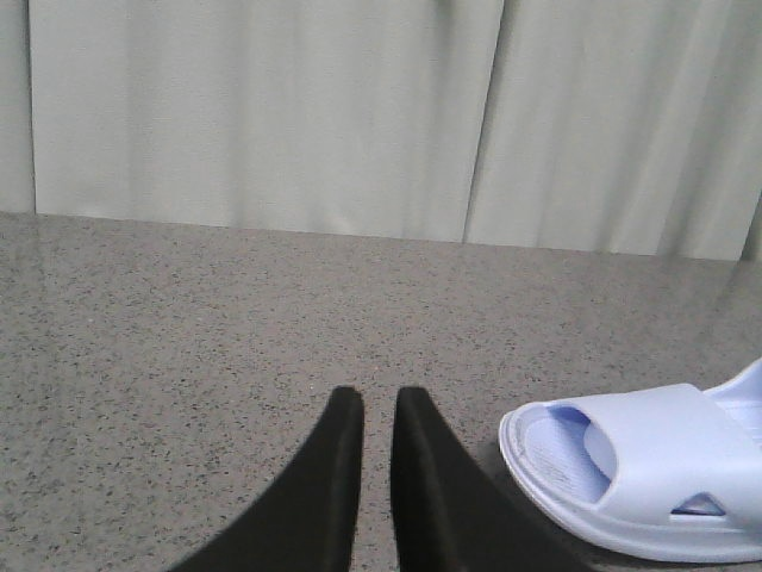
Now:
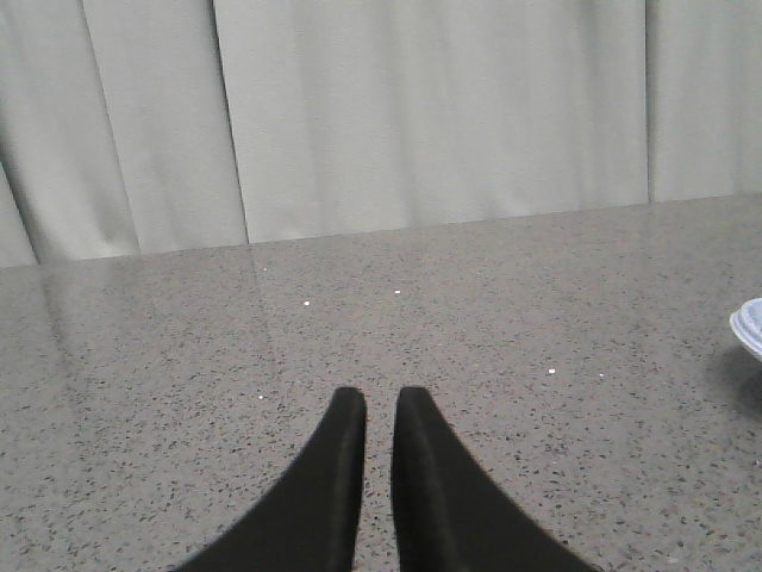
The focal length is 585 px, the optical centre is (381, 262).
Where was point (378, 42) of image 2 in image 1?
[224, 24]
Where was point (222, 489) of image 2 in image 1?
out of view
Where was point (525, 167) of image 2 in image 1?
[358, 188]
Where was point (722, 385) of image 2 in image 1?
hidden
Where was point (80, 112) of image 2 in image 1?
out of view
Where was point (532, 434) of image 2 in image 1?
hidden
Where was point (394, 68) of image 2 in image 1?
[239, 57]
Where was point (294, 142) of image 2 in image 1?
[108, 112]
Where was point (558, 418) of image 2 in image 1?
hidden
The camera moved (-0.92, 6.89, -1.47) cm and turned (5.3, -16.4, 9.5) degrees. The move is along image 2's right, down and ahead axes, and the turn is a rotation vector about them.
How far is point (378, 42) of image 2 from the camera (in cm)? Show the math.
In image 1: (224, 24)
Lens distortion: small
With the camera's turn undone = (224, 24) rotated by (-5.3, 16.4, -9.5) degrees = (367, 107)
Disparity in y = 107 - 42 = 65 px
Pixels from centre = 107 - 262 = -155 px
Depth = (focal length * move down - pixels from centre * move ahead) / disparity = (585 * 6.89 - (-155) * (-1.47)) / 65 = (4030.65 - 227.85) / 65 = 3802.8 / 65 = 58.5 cm
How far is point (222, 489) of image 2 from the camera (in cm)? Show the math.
In image 1: out of view, so can't triangulate
Estimated depth ≈ 26.4 cm
